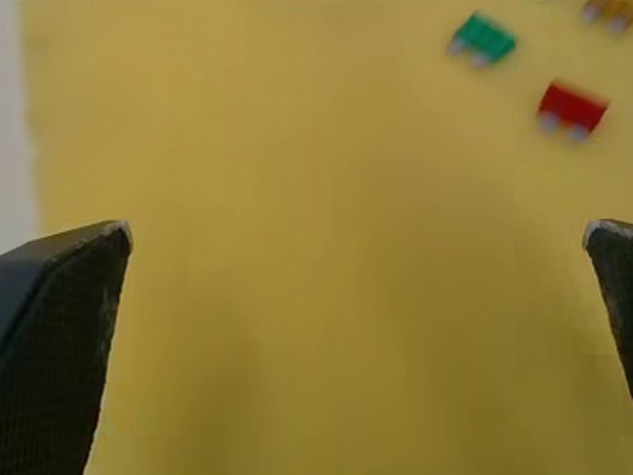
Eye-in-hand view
Is point (599, 26) nearer to the camera than point (43, 156), or the other way round?
A. point (43, 156)
B. point (599, 26)
Answer: A. point (43, 156)
Could you check if point (628, 7) is closer to the camera than 10 centimetres?
A. Yes
B. No
Answer: B. No
the depth at point (33, 384)?
A. 14 centimetres
B. 3 centimetres
C. 7 centimetres
D. 1 centimetre
Answer: C. 7 centimetres
what depth is point (598, 51) at
A. 10 centimetres
B. 15 centimetres
C. 7 centimetres
D. 22 centimetres
Answer: D. 22 centimetres
Based on this photo, what's the distance between point (598, 51) and point (33, 384)?
A. 7 centimetres
B. 22 centimetres
C. 12 centimetres
Answer: B. 22 centimetres
Point (44, 16) is how far from the camera?
A. 6 centimetres
B. 23 centimetres
C. 42 centimetres
D. 12 centimetres
Answer: B. 23 centimetres
Estimate how far from the lens point (537, 80) is.
A. 99 centimetres
B. 21 centimetres
C. 213 centimetres
D. 46 centimetres
Answer: B. 21 centimetres
